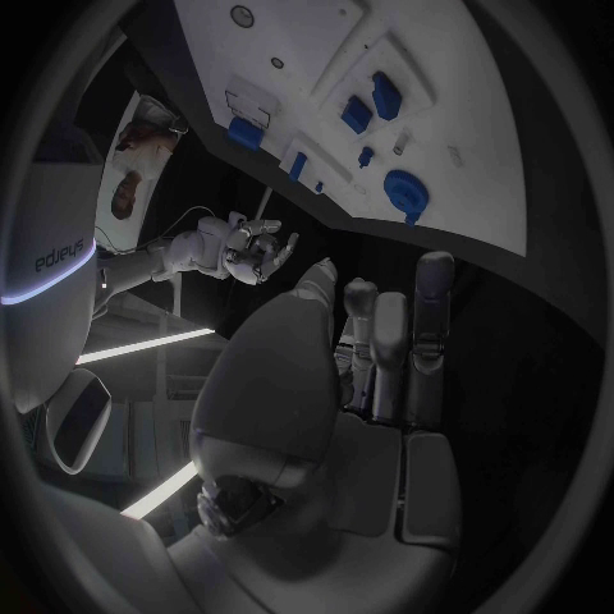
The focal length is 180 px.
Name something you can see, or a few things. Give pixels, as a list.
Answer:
- board [449,128]

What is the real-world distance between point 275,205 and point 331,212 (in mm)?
1054

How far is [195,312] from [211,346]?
1.117 meters

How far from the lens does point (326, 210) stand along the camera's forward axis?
1.714ft

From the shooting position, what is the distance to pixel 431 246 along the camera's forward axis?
0.915 feet

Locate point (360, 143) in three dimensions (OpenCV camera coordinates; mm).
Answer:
(61, -159, 167)

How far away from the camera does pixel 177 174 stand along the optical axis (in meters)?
1.046

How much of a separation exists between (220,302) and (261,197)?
859 millimetres

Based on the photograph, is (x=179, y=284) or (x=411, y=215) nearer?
(x=411, y=215)

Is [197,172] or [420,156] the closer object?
[420,156]

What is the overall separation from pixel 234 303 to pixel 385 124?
1655mm

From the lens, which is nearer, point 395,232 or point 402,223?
point 402,223

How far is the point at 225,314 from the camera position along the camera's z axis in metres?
1.577

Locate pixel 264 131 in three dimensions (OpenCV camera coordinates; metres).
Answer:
(-0.079, -0.249, 0.237)

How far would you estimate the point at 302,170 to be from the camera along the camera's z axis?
29.4 cm

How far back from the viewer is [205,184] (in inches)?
45.33

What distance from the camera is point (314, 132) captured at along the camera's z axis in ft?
0.621

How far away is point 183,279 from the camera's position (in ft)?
4.420
